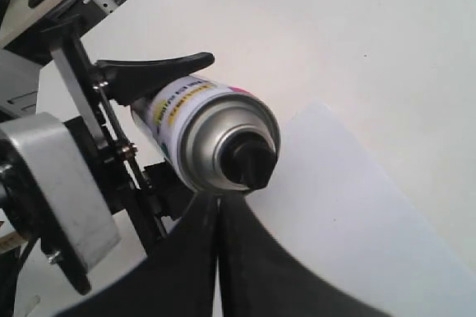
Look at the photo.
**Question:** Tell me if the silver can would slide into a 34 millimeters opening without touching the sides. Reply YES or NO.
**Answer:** NO

